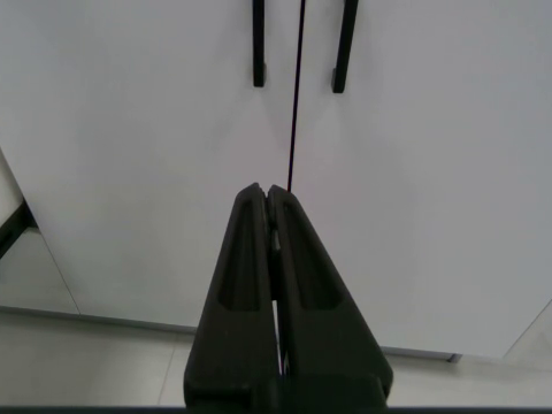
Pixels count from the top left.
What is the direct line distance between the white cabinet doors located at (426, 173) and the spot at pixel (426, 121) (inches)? roughly 2.5 in
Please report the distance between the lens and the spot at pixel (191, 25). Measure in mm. roughly 342 mm
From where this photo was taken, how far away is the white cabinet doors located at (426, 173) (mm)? roughly 425 mm
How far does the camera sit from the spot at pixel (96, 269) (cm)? roughly 58.6 cm
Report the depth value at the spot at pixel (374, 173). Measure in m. roughly 0.429 m
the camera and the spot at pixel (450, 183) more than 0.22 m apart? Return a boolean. true
